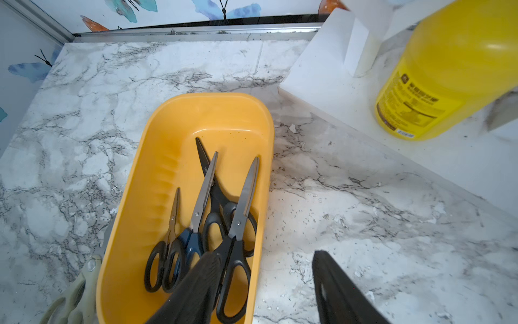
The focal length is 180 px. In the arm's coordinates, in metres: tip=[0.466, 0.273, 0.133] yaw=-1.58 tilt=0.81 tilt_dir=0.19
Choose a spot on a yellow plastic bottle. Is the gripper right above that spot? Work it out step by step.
Yellow plastic bottle: pixel (456, 70)
Going straight down, the gripper lands at: (282, 243)
Offset right in the image ≈ 0.122 m
Offset up in the image ≈ 0.105 m
Image right, in the arm's axes = (cos(yaw), sin(yaw)) = (cos(-1.58), sin(-1.58)) = (-0.009, -1.000)
Image up, in the arm's axes = (-sin(yaw), cos(yaw)) = (1.000, -0.009)
Move = offset right · image right + offset up · image up = 0.122 · (-0.009, -1.000) + 0.105 · (1.000, -0.009) = (0.104, -0.123) m
New position = tip + move = (0.466, 0.273) + (0.104, -0.123) = (0.570, 0.150) m
Length of the move = √(0.104² + (-0.123)²) = 0.161 m
Lined up (within 0.02 m)? 0.161 ≥ 0.02, so no
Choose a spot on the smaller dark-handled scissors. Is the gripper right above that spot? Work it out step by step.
Smaller dark-handled scissors: pixel (168, 247)
Going straight down, the gripper lands at: (282, 243)
Offset right in the image ≈ -0.140 m
Offset up in the image ≈ -0.008 m
Image right, in the arm's axes = (cos(yaw), sin(yaw)) = (cos(-1.58), sin(-1.58)) = (-0.009, -1.000)
Image up, in the arm's axes = (-sin(yaw), cos(yaw)) = (1.000, -0.009)
Move = offset right · image right + offset up · image up = -0.140 · (-0.009, -1.000) + (-0.008) · (1.000, -0.009) = (-0.007, 0.140) m
New position = tip + move = (0.466, 0.273) + (-0.007, 0.140) = (0.459, 0.413) m
Length of the move = √((-0.007)² + 0.140²) = 0.140 m
Lined up (within 0.02 m)? 0.140 ≥ 0.02, so no
